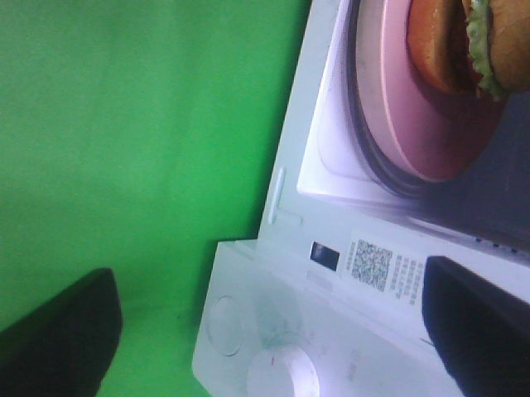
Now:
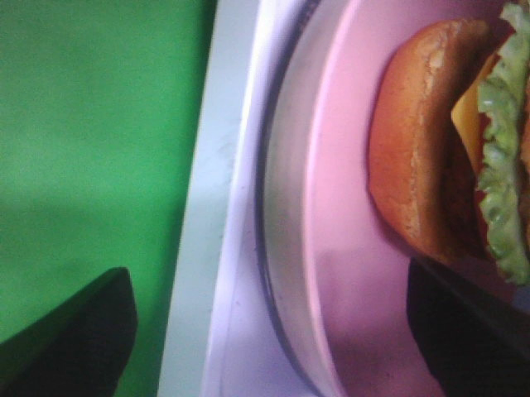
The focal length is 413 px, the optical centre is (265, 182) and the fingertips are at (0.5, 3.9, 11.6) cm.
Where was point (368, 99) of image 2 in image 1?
out of view
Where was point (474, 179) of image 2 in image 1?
[465, 17]
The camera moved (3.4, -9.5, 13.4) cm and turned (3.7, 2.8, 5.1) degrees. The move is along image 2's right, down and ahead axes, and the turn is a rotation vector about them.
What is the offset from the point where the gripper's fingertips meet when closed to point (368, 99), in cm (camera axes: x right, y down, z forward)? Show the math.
Match in image 1: out of view, so can't triangulate
Depth ~ 17.7 cm
Right of the camera = (x - centre x) * depth / focal length = (368 - 265) * 17.7 / 413 = 4.4 cm
Down from the camera = (y - centre y) * depth / focal length = (99 - 182) * 17.7 / 413 = -3.6 cm
Offset = (right, down, depth) - fingertips = (4.4, -3.6, 17.7) - (0.5, 3.9, 11.6) = (3.9, -7.5, 6.1) cm
Would the fingertips close on that exact spot? no
